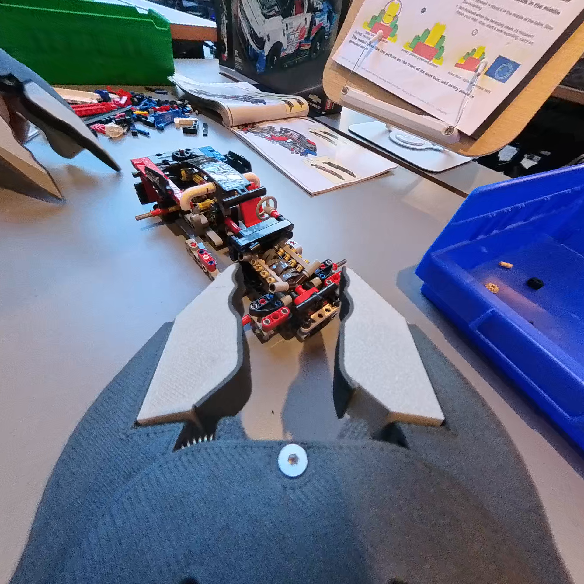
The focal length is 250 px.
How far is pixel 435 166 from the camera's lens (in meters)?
0.450

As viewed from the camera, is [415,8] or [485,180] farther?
[485,180]

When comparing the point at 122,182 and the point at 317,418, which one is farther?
the point at 122,182

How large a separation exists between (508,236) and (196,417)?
0.343m

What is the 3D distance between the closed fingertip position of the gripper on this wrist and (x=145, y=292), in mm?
137

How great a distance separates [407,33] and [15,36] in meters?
0.649

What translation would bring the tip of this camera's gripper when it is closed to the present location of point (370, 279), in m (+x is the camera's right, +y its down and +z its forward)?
(0.080, 0.001, 0.098)

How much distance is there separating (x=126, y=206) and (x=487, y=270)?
0.414 m

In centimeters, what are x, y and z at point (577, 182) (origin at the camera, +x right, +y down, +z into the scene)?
(29.8, -11.5, 25.6)

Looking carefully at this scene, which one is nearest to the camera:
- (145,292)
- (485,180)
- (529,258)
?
(145,292)

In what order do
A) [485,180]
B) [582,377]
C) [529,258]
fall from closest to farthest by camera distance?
[582,377]
[529,258]
[485,180]

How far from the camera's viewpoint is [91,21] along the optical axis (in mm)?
440

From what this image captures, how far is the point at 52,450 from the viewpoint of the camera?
13.6 cm

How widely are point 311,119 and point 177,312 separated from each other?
521mm

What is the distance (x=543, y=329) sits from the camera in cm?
23.3

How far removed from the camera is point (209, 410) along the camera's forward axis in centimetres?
6.4

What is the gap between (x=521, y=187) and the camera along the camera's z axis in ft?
0.663

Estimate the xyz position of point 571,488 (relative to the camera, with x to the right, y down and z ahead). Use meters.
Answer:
(0.176, 0.124, 0.154)

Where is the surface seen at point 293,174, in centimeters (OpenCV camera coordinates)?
(0.3, -17.6, 36.7)

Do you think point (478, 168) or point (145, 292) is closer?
point (145, 292)

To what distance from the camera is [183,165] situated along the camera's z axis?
0.808ft

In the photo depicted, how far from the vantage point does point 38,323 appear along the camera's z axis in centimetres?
18.0

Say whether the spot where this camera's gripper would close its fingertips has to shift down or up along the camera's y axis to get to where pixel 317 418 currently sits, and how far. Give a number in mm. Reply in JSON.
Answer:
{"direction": "down", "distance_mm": 98}

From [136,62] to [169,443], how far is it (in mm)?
743

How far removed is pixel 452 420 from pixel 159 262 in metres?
0.245

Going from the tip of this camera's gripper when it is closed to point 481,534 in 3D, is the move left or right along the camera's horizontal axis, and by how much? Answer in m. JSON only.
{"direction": "right", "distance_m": 0.032}

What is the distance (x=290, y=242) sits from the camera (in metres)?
0.246
